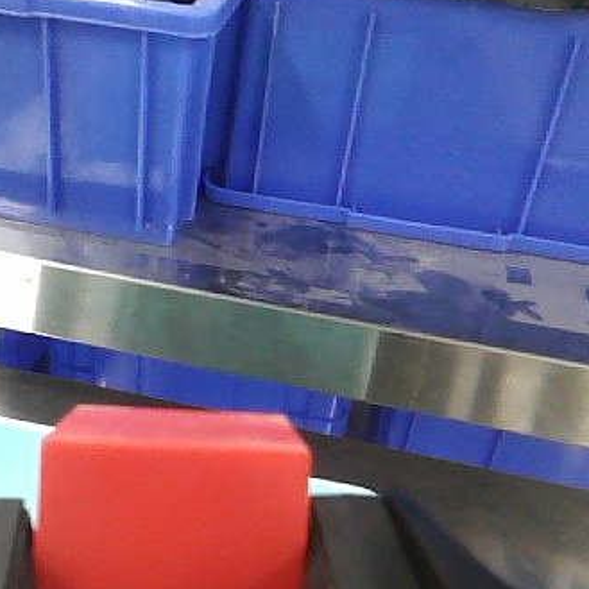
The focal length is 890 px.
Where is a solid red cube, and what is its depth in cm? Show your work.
Pixel: (172, 511)
Endpoints: (34, 553), (304, 568)
Apparent size = sqrt((304 - 34)^2 + (568 - 553)^2) = 270 px
True size ≈ 3.4 cm
Distance from the camera = focal length * true size / apparent size = 890 * 3.4 / 270 = 11.2 cm
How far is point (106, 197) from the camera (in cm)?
62.3
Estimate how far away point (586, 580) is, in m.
0.518
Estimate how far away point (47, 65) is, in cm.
57.8
